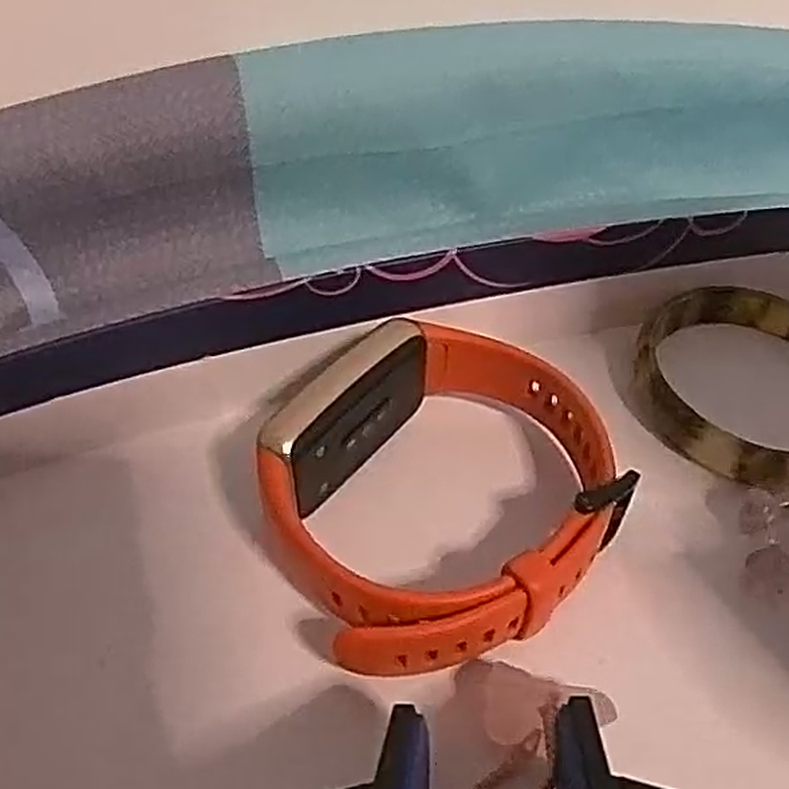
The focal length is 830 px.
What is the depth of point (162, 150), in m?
0.199
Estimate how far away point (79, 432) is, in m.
0.160
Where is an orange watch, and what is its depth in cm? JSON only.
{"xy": [312, 446], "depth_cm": 14.8}
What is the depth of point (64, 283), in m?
0.217
